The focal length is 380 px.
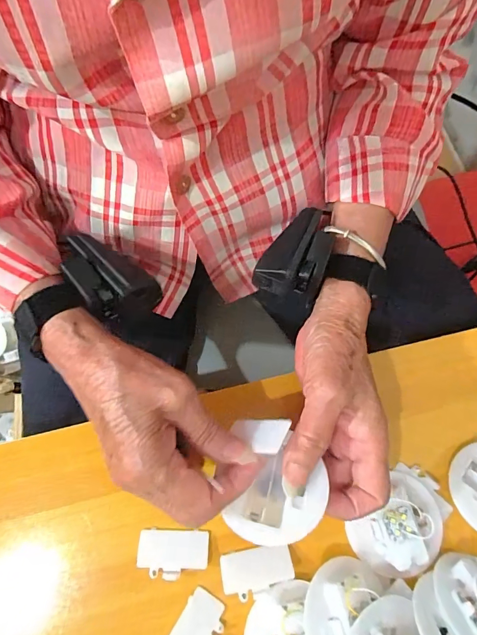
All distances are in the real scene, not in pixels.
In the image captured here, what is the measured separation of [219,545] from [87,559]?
94 millimetres

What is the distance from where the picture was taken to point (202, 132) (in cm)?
23.1

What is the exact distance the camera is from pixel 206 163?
0.854 ft

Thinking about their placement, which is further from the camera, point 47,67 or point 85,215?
point 85,215

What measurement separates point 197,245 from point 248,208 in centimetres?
4.9

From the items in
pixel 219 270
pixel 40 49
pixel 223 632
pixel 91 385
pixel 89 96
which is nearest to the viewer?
pixel 40 49

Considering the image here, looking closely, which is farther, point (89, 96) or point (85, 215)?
point (85, 215)

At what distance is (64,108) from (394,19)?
0.679 feet

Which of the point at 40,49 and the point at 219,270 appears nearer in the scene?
the point at 40,49

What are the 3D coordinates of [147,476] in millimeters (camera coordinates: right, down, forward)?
(-47, 81, 192)

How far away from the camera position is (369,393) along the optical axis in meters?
0.223

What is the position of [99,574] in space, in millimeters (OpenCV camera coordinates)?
(-97, 179, 260)

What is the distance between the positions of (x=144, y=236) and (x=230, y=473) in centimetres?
18.1

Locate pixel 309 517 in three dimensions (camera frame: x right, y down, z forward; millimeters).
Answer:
(40, 113, 212)

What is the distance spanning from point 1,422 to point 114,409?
24.08 inches

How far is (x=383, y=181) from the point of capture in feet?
0.864

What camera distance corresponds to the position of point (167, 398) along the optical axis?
207mm

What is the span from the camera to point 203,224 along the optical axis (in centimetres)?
28.9

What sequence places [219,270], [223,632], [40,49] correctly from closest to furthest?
[40,49]
[223,632]
[219,270]

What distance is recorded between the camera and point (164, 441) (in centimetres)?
20.4

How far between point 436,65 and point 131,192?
0.716 ft

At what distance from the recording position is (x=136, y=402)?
0.204 m

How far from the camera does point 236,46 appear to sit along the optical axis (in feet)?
0.551
